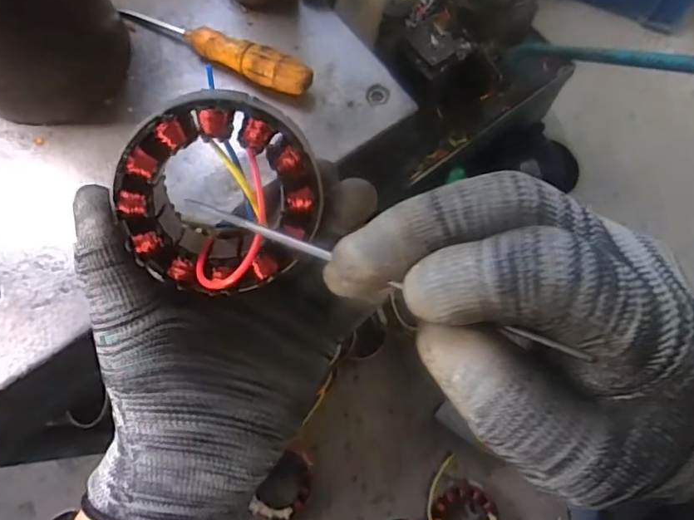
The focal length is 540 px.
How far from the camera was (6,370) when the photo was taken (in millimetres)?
374

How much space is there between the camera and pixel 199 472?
23.8 cm

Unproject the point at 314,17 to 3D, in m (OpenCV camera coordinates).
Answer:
(-0.028, -0.215, 0.448)

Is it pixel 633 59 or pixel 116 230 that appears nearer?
pixel 116 230

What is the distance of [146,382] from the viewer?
0.227 metres

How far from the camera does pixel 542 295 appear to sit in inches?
5.36

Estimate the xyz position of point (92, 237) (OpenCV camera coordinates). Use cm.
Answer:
(-10.6, -1.0, 22.4)

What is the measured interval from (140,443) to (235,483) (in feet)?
0.147

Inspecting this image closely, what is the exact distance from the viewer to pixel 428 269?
153 mm

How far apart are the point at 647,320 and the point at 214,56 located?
37.7cm

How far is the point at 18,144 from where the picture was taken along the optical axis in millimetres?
414

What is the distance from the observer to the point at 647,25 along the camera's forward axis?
0.917 metres

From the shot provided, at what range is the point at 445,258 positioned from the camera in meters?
0.151

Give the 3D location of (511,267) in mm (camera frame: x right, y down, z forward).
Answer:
(42, 1, 139)

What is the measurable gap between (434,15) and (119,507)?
0.512m

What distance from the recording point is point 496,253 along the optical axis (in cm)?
14.2

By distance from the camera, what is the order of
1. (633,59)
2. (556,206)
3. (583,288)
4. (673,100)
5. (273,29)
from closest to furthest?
(583,288), (556,206), (633,59), (273,29), (673,100)

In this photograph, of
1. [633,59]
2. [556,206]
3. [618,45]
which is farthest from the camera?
[618,45]

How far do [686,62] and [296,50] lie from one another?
11.46 inches

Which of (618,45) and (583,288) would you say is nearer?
(583,288)

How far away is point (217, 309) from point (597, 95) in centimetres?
82.3

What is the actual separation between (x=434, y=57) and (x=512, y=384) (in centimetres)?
44.9

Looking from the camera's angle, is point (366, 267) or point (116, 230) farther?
point (116, 230)
